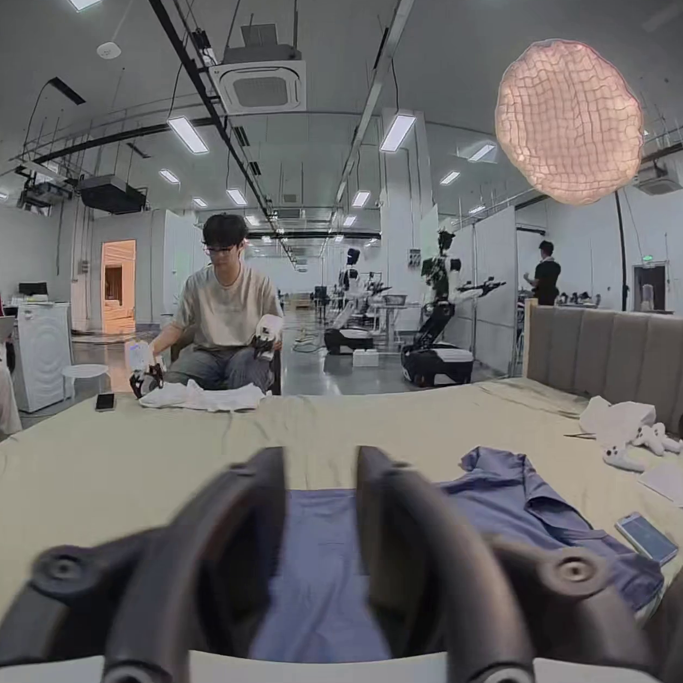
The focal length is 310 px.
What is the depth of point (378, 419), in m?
0.959
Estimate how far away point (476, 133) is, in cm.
622.7
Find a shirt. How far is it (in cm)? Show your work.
Location: (225, 316)
Endpoints: (195, 331), (260, 273)
Apparent size = √((260 − 195)² + (331 − 273)²) = 87 px
Physical size ≈ 46.0 cm
Distance from the camera = focal length × physical size ÷ apparent size = 310 × 46.0 ÷ 87 = 163.9 cm
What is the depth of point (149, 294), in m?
6.363
